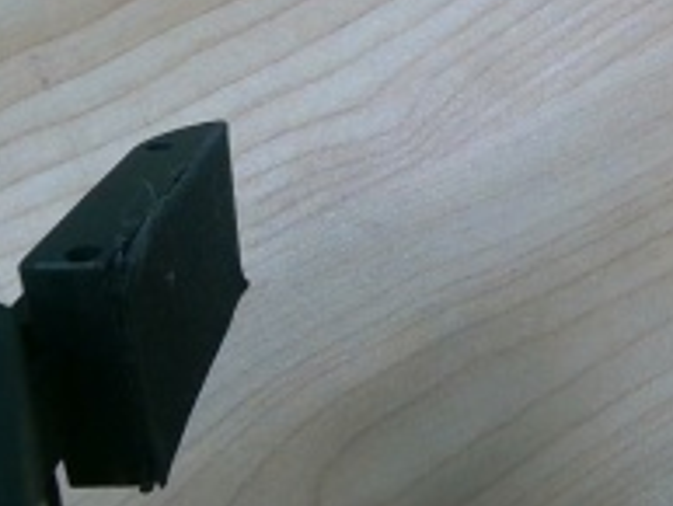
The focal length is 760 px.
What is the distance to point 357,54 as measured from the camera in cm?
15.8

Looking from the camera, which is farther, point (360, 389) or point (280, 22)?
point (280, 22)

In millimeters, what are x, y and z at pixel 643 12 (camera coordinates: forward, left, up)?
(156, -67, 53)

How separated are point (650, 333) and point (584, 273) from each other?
0.02 m

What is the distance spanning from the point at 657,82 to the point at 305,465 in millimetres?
102

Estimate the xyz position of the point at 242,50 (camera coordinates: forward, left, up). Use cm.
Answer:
(16.1, 1.9, 4.3)

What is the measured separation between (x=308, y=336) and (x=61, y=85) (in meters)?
0.07

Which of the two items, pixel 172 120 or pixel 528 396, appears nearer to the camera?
pixel 528 396

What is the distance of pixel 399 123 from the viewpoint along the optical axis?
0.494 feet

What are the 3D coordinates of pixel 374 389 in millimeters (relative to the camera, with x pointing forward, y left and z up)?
(132, -7, -23)

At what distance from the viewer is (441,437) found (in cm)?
12.8

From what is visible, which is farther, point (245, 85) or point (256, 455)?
point (245, 85)

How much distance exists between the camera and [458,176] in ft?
0.48

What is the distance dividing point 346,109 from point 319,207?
0.02 metres

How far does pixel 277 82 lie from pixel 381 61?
0.073ft

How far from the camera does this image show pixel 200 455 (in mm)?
131

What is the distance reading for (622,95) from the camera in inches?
5.85

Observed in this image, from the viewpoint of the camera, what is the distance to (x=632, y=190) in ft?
0.46

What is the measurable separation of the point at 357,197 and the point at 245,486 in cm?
5.5

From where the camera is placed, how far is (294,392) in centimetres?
13.3

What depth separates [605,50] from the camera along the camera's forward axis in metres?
0.15
